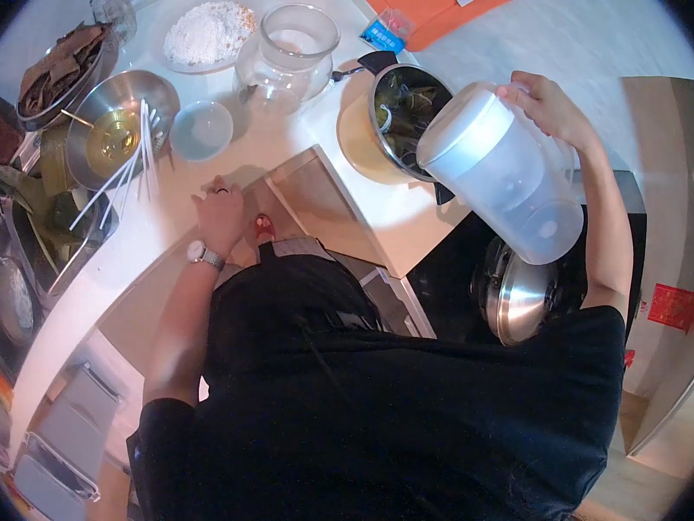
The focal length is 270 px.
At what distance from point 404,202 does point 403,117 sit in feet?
0.72

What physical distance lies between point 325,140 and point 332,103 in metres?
0.09

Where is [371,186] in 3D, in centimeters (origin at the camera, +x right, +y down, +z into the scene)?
(5.4, -16.3, 57.3)

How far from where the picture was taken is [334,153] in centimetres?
52.8

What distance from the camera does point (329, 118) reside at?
51.1cm

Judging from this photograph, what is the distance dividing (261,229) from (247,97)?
2.834 ft

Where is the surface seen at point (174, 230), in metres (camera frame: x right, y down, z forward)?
(-0.319, -0.057, 0.415)

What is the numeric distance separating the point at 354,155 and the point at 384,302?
43.54 inches

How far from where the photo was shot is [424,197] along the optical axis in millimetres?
637

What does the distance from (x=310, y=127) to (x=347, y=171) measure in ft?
0.41

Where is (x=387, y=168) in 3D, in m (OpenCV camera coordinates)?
(0.092, -0.210, 0.579)

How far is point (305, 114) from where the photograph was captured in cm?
48.6

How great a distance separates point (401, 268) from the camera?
2.099 feet

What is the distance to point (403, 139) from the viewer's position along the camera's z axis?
439 mm

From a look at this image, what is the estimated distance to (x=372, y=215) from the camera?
1.938ft

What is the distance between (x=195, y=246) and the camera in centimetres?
30.1

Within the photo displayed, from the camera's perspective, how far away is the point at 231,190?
423 mm
